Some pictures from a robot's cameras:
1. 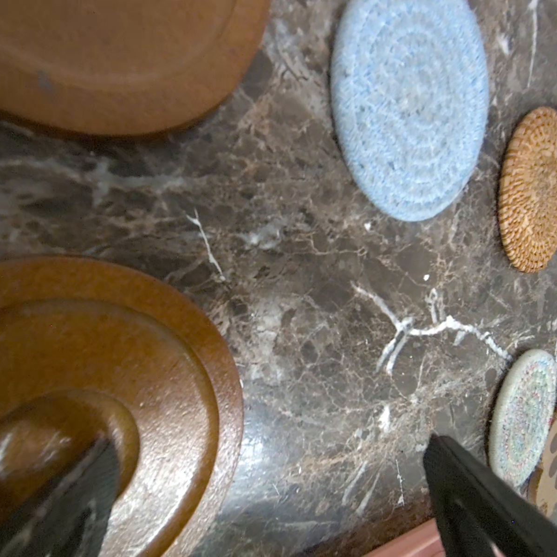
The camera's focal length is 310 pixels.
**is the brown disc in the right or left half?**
Left

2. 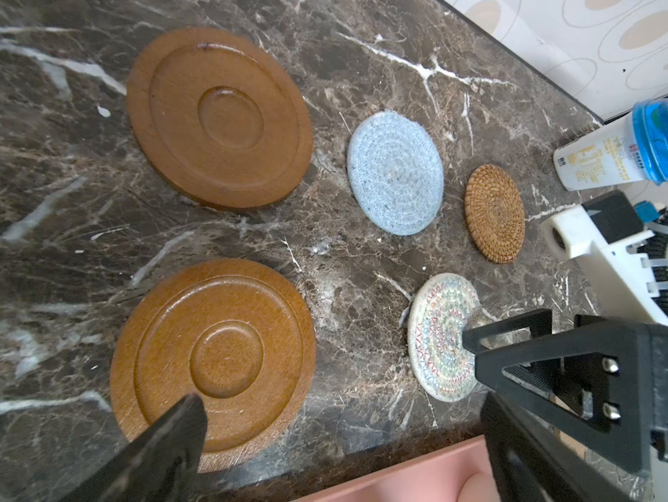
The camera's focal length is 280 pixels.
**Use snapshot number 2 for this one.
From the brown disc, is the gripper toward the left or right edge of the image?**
Right

